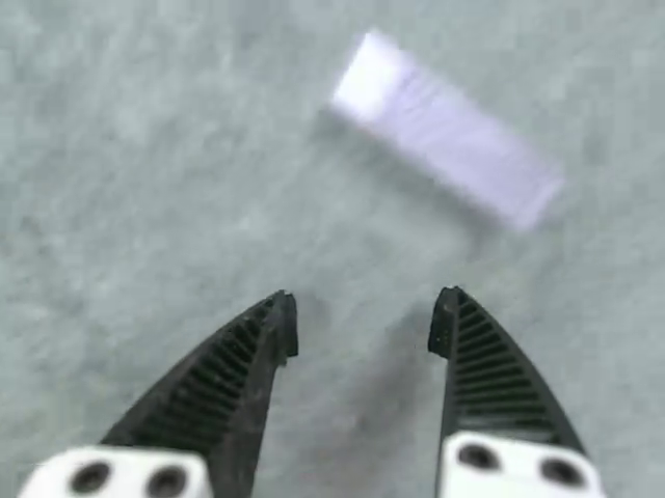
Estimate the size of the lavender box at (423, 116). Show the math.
Real span ~ 6.7 cm
Edge pixels: (348, 65), (549, 201)
Apparent span = sqrt((549 - 348)**2 + (201 - 65)**2) = 243 px
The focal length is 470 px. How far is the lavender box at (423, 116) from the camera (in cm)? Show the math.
Depth = focal length * real span / apparent span = 470 * 6.7 / 243 = 13.0 cm
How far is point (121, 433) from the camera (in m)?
0.09
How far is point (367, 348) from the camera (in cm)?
13.4
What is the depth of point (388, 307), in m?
0.13
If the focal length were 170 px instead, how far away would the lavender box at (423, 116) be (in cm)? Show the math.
Depth = focal length * real span / apparent span = 170 * 6.7 / 243 = 4.7 cm
